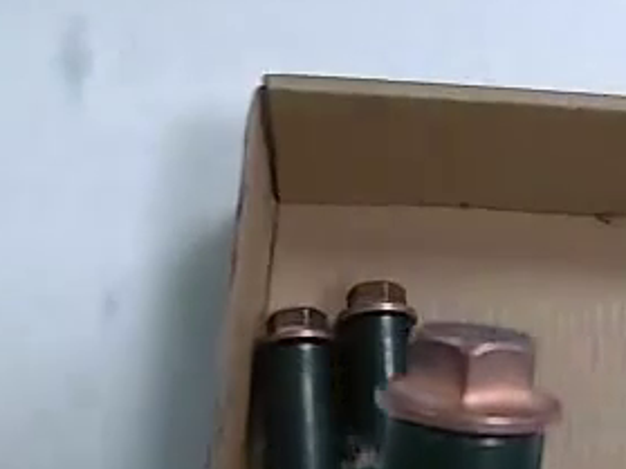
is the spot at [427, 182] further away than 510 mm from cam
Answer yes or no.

no

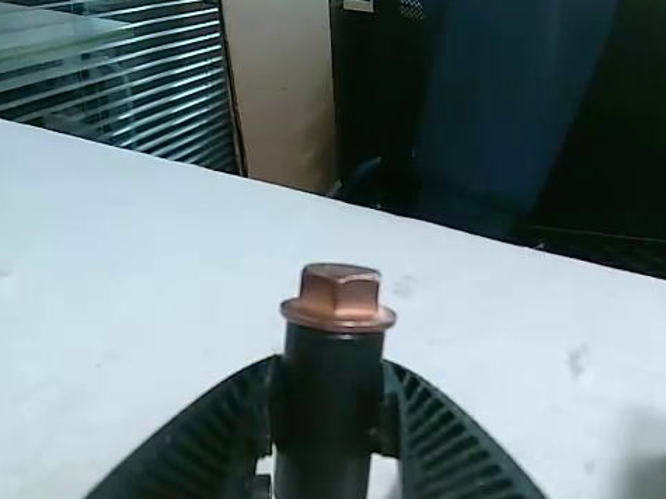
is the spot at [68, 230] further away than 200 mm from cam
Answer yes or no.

yes

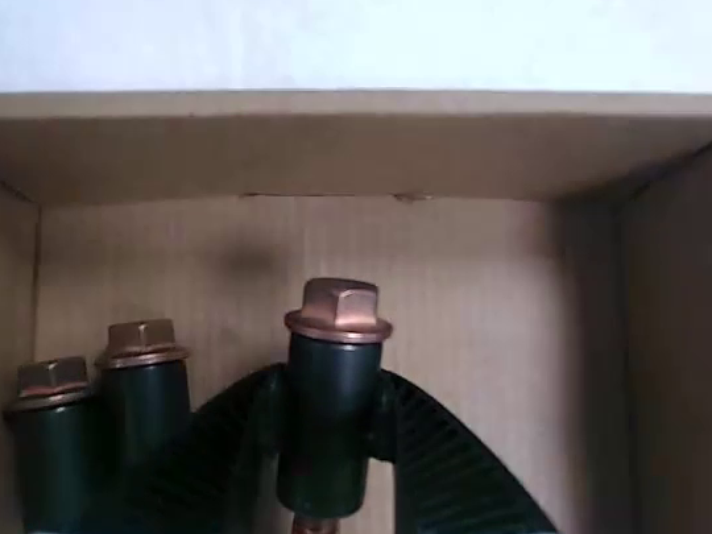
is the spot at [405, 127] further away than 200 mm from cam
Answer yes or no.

no

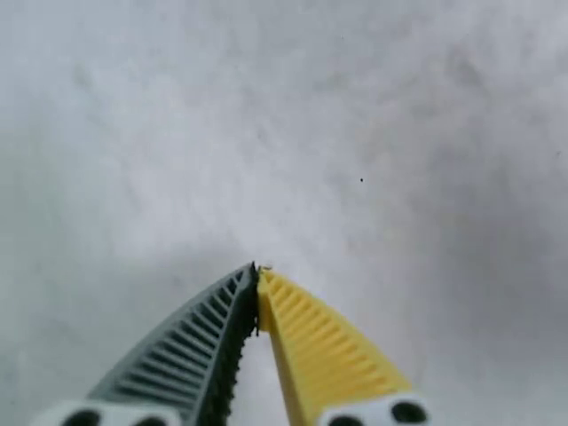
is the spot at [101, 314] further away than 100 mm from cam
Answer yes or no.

yes

